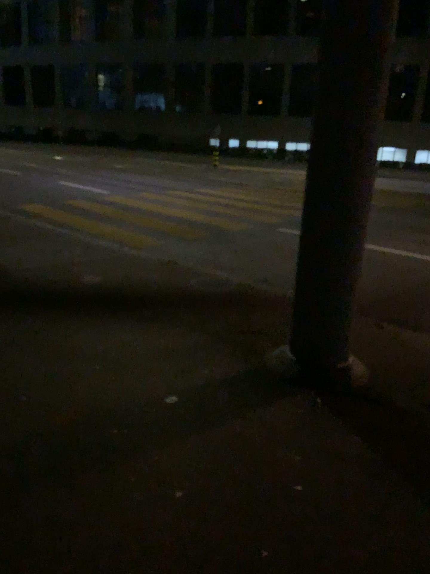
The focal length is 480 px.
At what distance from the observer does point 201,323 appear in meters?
4.02

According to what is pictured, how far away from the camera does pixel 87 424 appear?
254 centimetres

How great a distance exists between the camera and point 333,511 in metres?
1.98

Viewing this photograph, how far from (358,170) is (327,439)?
1473mm

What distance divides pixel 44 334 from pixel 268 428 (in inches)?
78.1

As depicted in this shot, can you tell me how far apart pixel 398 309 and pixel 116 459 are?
3.46 m

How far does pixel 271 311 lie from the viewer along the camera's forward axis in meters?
4.36

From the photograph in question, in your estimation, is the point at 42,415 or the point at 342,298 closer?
the point at 42,415

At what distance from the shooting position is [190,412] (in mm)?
2686

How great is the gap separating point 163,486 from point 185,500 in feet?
0.42

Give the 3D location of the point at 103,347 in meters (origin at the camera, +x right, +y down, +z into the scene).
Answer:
(-0.81, 0.48, 3.49)

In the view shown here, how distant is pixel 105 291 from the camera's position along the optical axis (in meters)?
4.72

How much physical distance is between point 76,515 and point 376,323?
318 cm

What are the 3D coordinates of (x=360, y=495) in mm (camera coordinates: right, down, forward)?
(627, 919, 2064)

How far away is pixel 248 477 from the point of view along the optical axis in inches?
85.7

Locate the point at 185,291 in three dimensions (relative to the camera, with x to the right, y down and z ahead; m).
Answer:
(-0.28, 0.11, 4.80)

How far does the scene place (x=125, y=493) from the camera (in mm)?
2045

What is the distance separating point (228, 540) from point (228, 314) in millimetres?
2529

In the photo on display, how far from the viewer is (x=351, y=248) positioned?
2.87m
